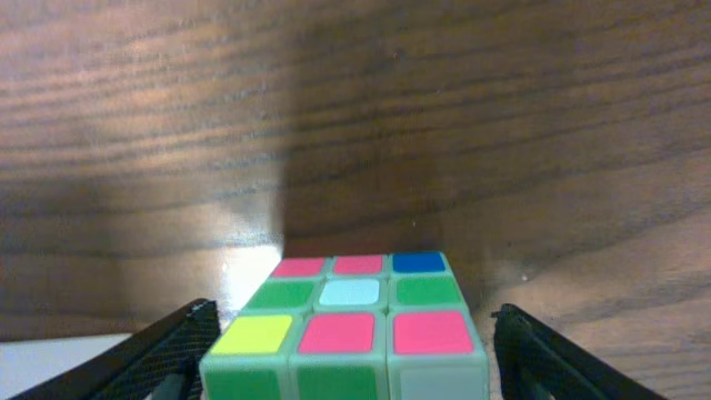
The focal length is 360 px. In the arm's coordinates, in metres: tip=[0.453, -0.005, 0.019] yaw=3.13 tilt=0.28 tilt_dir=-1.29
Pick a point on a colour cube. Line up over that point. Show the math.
Colour cube: pixel (351, 329)
Going straight down, the gripper lands at: (359, 284)
Error right in the image ≈ 0.001 m
Error up in the image ≈ 0.010 m, ignoring height (the point only appears below the landing spot because of the viewpoint)
Image right, in the arm's axes = (cos(yaw), sin(yaw)) = (cos(3.13), sin(3.13)) = (-1.000, 0.012)
Image up, in the arm's axes = (-sin(yaw), cos(yaw)) = (-0.012, -1.000)
Move = error right * image right + error up * image up = 0.001 * (-1.000, 0.012) + 0.010 * (-0.012, -1.000) = (-0.001, -0.010) m
Goal = tip + move = (0.453, -0.005) + (-0.001, -0.010) = (0.452, -0.015) m
Length of the move = sqrt((-0.001)^2 + (-0.010)^2) = 0.010 m
Lined up already (within 0.02 m)? 0.010 < 0.02, so yes
